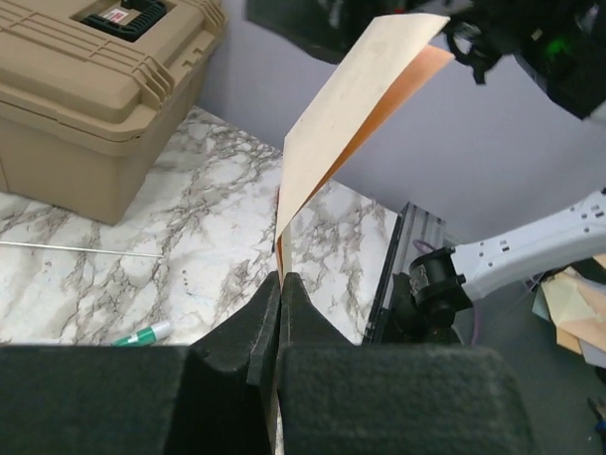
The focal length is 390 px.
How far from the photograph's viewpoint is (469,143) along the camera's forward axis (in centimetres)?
73.2

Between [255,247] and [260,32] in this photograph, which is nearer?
[255,247]

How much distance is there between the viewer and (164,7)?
1.912 feet

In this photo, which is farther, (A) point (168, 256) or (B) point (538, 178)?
(B) point (538, 178)

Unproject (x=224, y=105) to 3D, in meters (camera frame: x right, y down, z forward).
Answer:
(-0.172, -0.264, 0.848)

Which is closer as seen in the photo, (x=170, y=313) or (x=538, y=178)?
(x=170, y=313)

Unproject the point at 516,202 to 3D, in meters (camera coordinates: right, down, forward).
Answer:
(0.423, -0.050, 0.770)

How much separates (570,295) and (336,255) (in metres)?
0.503

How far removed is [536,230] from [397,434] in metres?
0.511

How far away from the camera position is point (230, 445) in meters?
0.056

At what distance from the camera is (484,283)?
49.2cm

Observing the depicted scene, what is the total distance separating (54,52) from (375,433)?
0.524 meters

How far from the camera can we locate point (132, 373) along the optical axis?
0.032 meters

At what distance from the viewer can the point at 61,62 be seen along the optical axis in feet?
1.361

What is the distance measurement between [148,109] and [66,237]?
215 millimetres

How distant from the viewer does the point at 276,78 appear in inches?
30.61

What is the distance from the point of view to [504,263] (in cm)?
47.2

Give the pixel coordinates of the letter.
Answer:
(349, 108)
